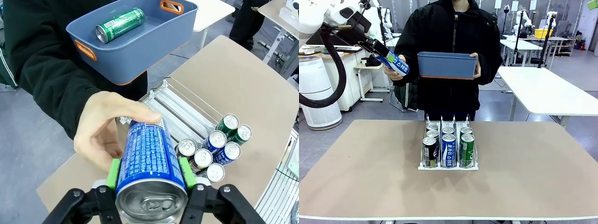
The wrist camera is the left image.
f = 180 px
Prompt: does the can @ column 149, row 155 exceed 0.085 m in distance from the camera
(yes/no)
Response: yes

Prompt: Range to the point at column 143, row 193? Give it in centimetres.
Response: 10.1 cm

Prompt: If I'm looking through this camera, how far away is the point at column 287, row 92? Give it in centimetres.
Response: 70.7 cm

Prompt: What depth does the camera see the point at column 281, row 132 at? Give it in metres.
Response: 0.605 m

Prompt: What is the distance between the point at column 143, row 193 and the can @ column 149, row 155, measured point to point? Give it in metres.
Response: 0.029 m

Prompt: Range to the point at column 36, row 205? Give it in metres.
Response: 1.182 m

